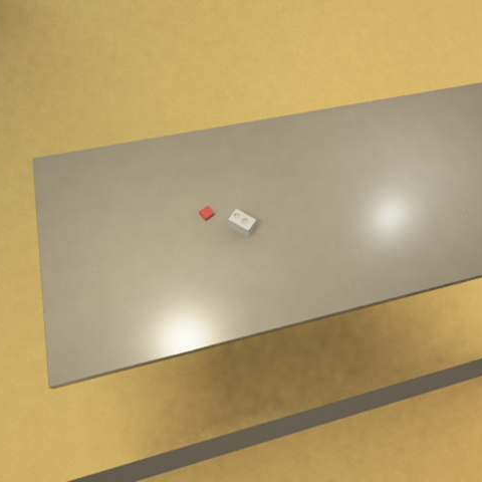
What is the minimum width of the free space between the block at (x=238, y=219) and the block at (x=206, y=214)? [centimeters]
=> 5.1 centimeters.
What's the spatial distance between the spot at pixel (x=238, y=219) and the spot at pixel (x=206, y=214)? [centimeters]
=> 9.5 centimeters.
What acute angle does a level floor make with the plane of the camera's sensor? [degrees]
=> 25°.
